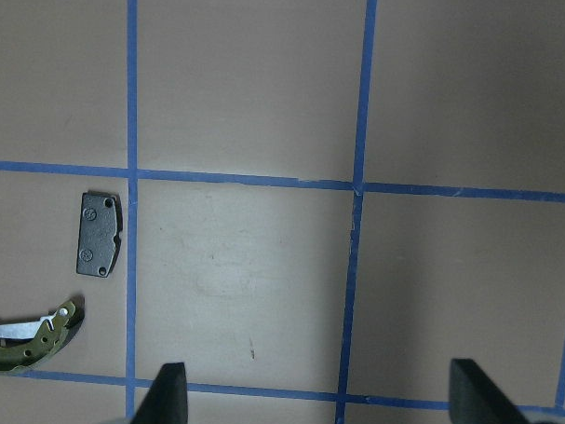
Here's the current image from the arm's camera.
(1) How far apart are the spot at pixel (525, 104) and the spot at pixel (457, 183) in real space, point to point? (in meters) Round it. Tell me briefly.
Solution: Estimated: 0.10 metres.
(2) Under 0.22 metres from the camera, the spot at pixel (323, 125)? True or false?
Solution: False
(3) How far is the spot at pixel (542, 20) from where the picture was taken? (in meters) Round it. Tell me briefly.
Solution: About 0.42 metres from the camera.
(4) Please determine how far apart the spot at pixel (323, 125) and the spot at pixel (45, 30) are. (in meters) Round it. Tell me briefly.
Solution: The distance is about 0.30 metres.
(5) Depth to the spot at pixel (457, 183), please. (in meters) Round it. Tell me briefly.
Solution: Maybe 0.45 metres.
(6) Give me the direct distance from the spot at pixel (542, 20) to the spot at pixel (148, 193). (in meters) Round it. Tell me briefly.
Solution: approx 0.44 metres
(7) Give me the range from the camera to the spot at pixel (525, 104). (in meters) Round it. Tell me briefly.
Solution: It's 0.44 metres away.
(8) Estimate how far from the lens the spot at pixel (148, 193) is. (in meters) Round it. Tell me briefly.
Solution: The camera is 0.46 metres from the spot at pixel (148, 193).
